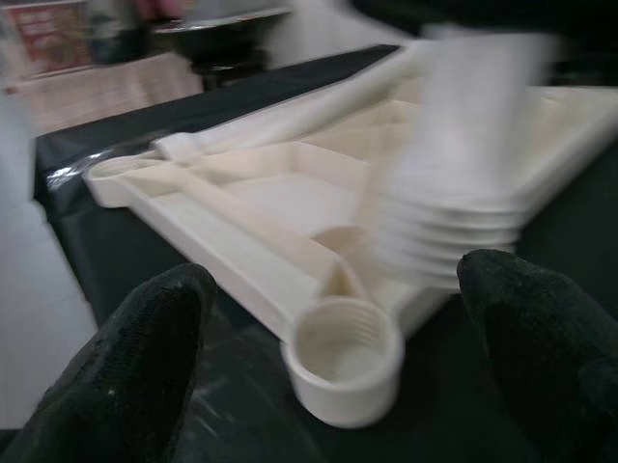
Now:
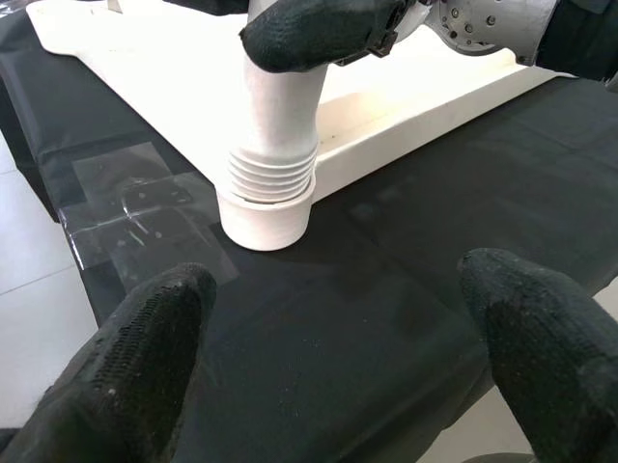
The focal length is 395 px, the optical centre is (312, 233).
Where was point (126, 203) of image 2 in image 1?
hidden
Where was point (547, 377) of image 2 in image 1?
on the gripper
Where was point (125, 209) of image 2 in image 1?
hidden
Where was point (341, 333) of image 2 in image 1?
out of view
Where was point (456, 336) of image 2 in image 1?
out of view
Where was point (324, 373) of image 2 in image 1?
out of view
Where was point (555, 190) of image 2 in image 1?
out of view
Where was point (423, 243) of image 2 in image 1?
hidden
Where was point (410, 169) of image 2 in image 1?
hidden
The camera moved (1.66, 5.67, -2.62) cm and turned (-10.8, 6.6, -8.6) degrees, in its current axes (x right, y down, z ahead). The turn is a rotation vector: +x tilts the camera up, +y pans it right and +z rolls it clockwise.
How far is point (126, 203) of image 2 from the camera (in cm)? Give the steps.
In image 1: hidden, so can't triangulate
Depth by eye ≈ 30.4 cm
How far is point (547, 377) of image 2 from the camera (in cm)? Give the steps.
In image 1: it moves with the camera, so can't triangulate
Depth by eye ≈ 6.7 cm
